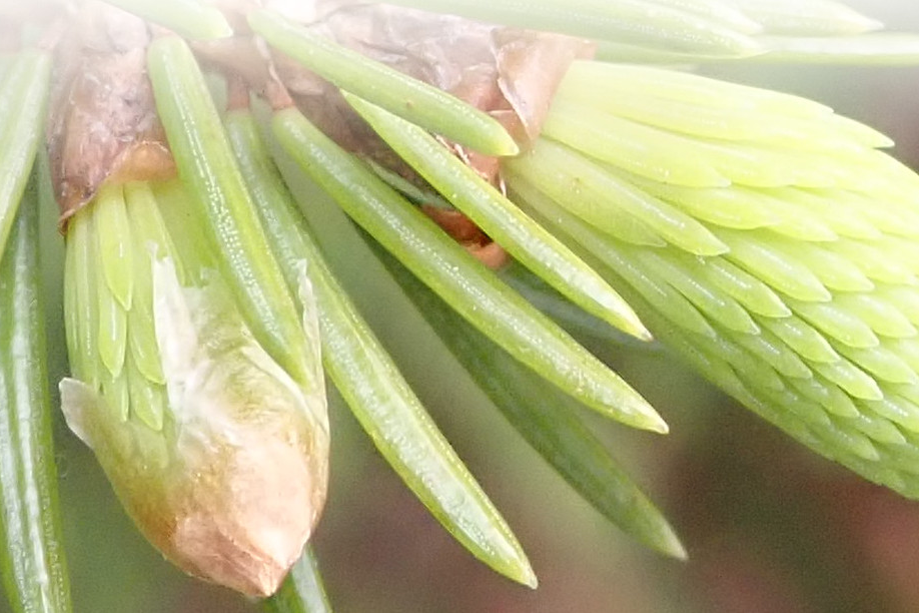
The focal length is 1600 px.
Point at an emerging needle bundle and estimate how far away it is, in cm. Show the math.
Pixel: (174, 339)
Edge pixels: (76, 22), (260, 592)
Size in pixels = √((260 − 76)² + (592 − 22)²) = 599 px
Real size ≈ 1.8 cm
Depth = focal length × real size / size in pixels = 1600 × 1.8 / 599 = 4.8 cm
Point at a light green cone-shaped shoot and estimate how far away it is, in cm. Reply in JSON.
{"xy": [810, 281], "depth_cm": 5.0}
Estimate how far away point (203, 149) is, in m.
0.049
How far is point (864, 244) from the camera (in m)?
0.051
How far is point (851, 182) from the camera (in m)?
0.050
